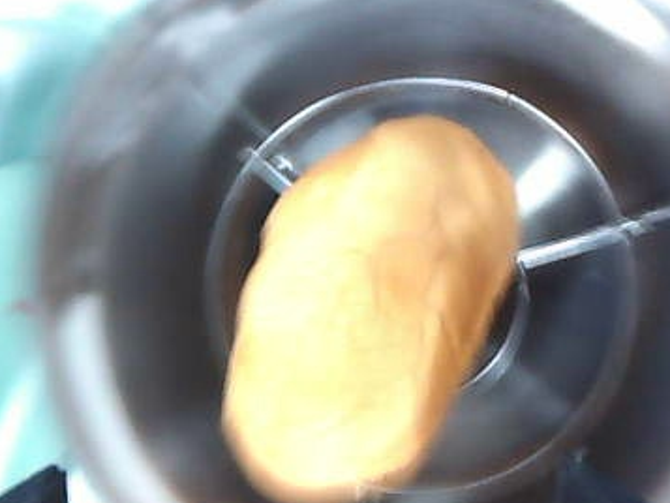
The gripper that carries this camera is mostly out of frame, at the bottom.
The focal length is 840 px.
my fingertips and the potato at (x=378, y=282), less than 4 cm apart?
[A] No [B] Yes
[A] No
